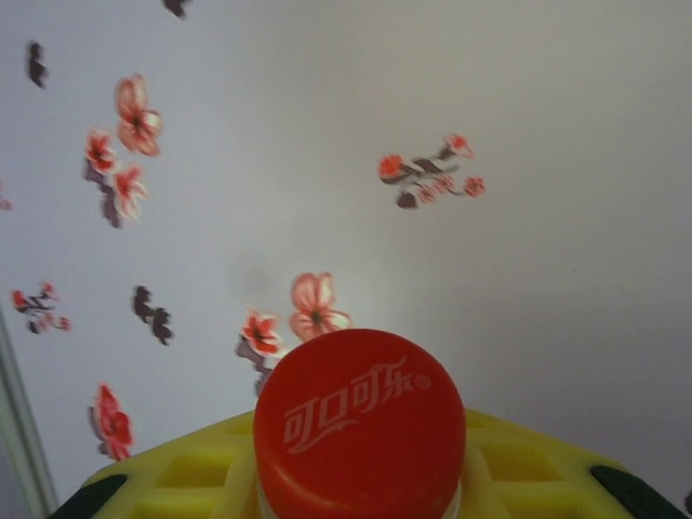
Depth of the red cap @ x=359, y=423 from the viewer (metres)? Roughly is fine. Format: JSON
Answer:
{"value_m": 0.06}
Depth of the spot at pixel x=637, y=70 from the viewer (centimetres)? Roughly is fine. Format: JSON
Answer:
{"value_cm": 21}
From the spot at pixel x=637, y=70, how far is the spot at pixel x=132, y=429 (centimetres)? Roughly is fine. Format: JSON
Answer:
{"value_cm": 58}
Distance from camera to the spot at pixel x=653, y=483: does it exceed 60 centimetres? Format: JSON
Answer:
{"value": false}
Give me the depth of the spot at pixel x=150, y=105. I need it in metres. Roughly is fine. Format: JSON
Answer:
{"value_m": 0.37}
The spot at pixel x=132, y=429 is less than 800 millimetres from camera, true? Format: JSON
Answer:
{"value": true}
